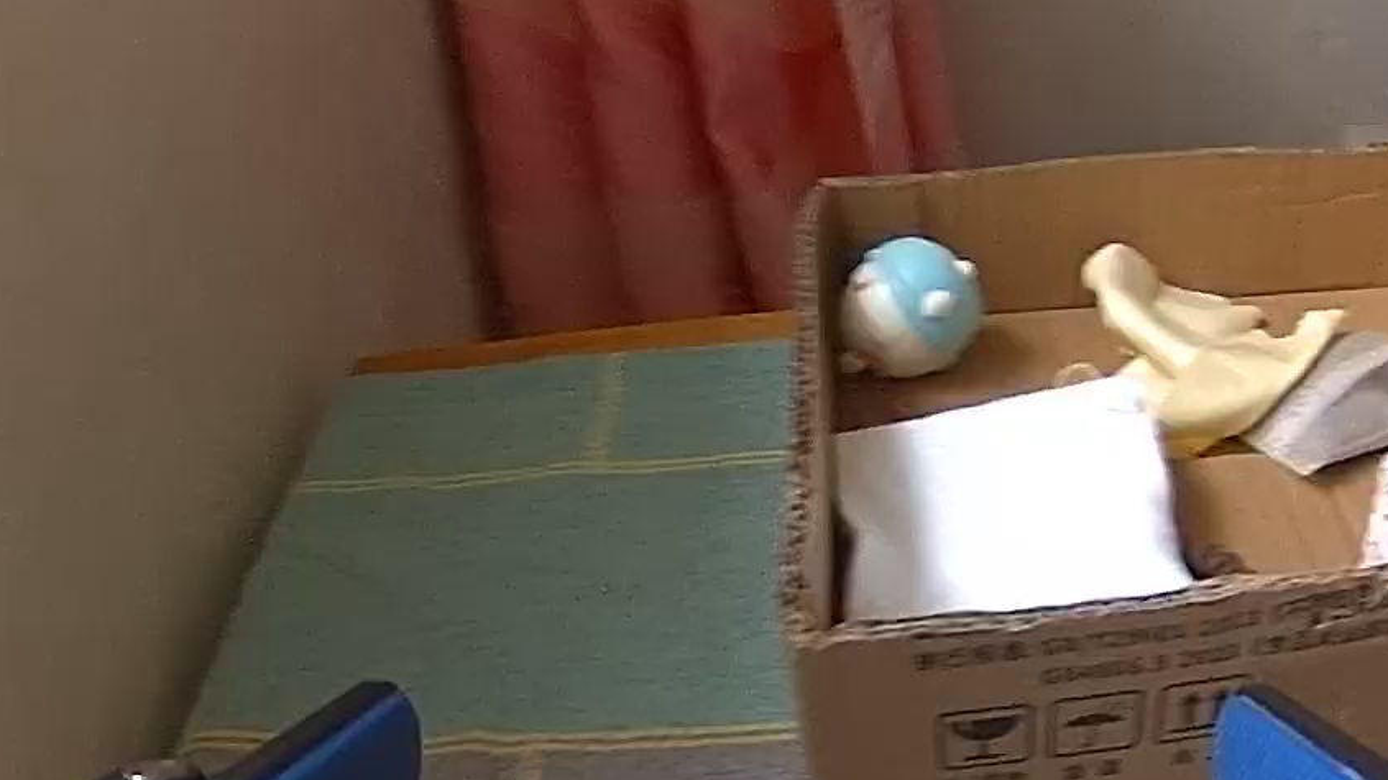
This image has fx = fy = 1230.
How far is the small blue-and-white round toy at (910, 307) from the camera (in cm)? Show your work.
True span ≈ 4.8 cm
Endpoints: (910, 237), (910, 375)
Apparent span = 375 - 237 = 138 px
Depth = focal length * true span / apparent span = 1230 * 4.8 / 138 = 42.8 cm
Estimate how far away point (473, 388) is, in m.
0.482
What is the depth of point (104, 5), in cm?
33.9
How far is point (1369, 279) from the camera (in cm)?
47.1
